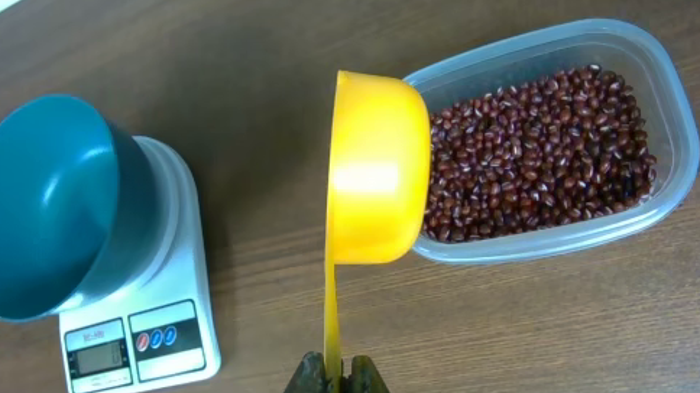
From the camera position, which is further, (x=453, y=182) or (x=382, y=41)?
(x=382, y=41)

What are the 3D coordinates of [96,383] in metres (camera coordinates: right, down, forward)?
(-0.215, 0.159, 0.390)

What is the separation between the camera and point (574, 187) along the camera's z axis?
0.27m

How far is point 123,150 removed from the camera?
1.072 feet

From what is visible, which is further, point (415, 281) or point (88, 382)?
point (88, 382)

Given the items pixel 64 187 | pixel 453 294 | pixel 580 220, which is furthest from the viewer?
pixel 64 187

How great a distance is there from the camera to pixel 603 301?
0.29 m

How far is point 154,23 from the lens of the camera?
1.595 feet

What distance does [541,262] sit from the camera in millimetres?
304

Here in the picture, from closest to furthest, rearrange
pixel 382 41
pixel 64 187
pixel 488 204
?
1. pixel 488 204
2. pixel 382 41
3. pixel 64 187

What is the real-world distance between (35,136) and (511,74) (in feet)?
1.22

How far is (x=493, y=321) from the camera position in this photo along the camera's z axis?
1.005ft

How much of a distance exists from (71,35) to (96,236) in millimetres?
272

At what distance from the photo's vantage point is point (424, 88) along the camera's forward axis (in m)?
0.29

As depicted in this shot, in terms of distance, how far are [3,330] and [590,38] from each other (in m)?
0.57

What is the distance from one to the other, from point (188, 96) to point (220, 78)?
3.7cm

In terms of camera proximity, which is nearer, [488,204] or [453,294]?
[488,204]

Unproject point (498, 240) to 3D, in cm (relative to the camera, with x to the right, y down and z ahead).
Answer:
(7.8, 2.3, 24.7)

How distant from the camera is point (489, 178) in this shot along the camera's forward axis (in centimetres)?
28.8

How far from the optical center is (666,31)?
0.31m

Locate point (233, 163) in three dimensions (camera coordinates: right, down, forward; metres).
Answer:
(-0.101, -0.028, 0.409)

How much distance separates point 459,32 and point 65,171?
0.35 metres

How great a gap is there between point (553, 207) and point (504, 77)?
83 mm
